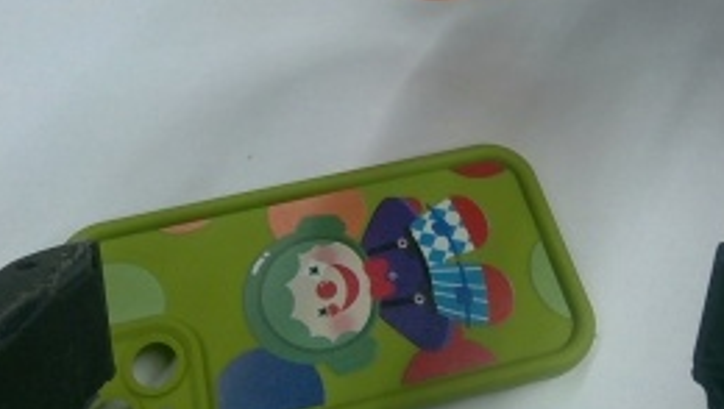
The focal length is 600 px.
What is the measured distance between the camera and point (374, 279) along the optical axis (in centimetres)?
17.6

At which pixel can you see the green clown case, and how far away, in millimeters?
[343, 307], 172 millimeters

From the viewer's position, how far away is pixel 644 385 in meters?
0.175

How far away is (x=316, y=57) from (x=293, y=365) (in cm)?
12.0

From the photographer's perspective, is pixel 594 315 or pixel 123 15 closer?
pixel 594 315

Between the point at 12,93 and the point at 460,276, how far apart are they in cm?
17.5

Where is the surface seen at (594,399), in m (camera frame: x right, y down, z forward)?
(0.067, 0.056, 0.173)

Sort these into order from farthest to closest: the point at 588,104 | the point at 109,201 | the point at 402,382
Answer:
the point at 588,104, the point at 109,201, the point at 402,382

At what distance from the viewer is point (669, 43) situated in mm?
236

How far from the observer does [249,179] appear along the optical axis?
204mm

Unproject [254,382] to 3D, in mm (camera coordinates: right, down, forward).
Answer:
(-29, 49, 162)

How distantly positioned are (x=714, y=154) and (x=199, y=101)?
18.3 cm

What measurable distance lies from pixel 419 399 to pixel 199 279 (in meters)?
0.072

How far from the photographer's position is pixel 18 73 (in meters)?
0.224

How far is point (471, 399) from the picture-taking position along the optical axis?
172 millimetres

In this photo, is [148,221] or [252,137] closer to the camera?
[148,221]

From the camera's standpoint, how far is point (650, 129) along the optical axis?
8.56 inches

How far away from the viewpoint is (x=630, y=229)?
0.651 ft
